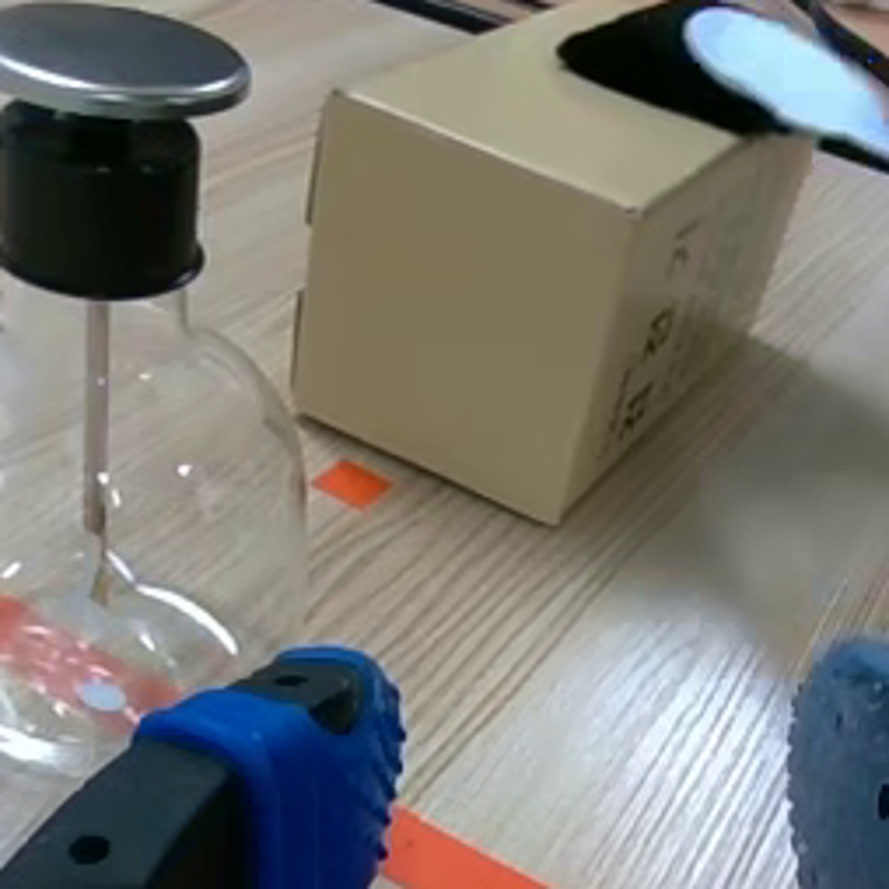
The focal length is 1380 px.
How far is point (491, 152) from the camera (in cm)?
36.1
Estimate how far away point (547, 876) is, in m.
0.32
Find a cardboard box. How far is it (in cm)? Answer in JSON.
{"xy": [540, 246], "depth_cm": 36.7}
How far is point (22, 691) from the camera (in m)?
0.29
